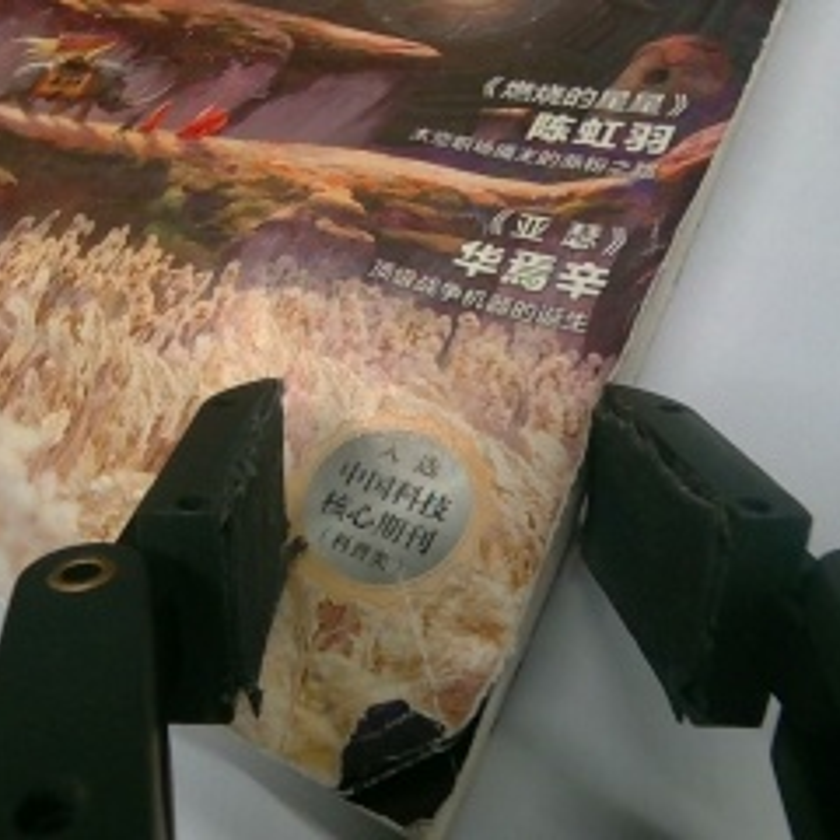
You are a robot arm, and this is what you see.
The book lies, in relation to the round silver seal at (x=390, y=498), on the left side of it in the image.
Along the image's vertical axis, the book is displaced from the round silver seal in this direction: up.
